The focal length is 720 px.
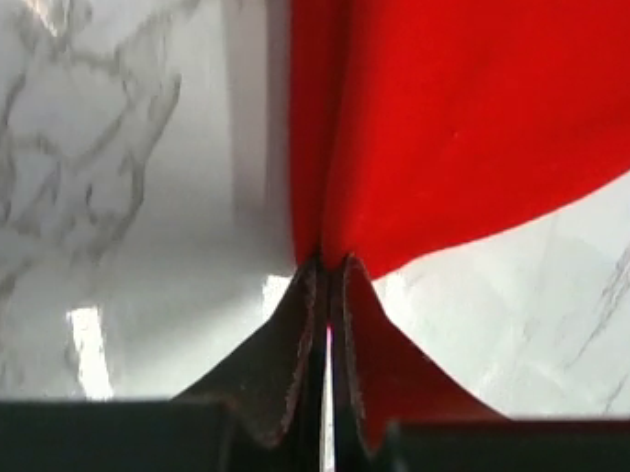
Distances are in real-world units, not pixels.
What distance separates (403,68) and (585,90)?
7.1 cm

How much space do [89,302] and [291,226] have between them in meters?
0.043

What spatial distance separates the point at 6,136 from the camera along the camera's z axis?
10.3 centimetres

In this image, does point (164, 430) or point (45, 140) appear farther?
point (45, 140)

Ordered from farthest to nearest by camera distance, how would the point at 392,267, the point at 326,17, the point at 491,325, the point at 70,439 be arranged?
the point at 491,325 → the point at 392,267 → the point at 326,17 → the point at 70,439

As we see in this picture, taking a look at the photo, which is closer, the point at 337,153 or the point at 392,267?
the point at 337,153

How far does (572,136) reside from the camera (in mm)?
192

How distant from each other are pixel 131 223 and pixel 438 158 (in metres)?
0.070

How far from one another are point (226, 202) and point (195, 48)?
0.031 m

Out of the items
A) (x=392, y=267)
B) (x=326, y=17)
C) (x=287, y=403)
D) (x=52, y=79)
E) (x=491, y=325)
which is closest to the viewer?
(x=287, y=403)

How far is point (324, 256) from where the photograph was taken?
0.151 m

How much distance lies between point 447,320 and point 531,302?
4.5 cm

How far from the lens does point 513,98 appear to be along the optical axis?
0.546ft

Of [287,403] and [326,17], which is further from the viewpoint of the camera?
[326,17]

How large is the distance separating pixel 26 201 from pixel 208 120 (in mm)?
32

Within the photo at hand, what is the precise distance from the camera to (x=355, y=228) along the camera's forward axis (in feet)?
0.494

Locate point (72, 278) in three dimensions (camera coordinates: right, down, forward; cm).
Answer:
(-4.0, 0.7, 12.2)

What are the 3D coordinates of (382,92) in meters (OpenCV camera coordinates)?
(0.013, -0.027, 0.136)

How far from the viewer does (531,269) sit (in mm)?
226

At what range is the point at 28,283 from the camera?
0.118 m

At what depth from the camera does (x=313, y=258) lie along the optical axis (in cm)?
14.4

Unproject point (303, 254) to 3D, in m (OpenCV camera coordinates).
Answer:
(-0.002, 0.004, 0.152)

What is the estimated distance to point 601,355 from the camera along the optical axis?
1.016 feet
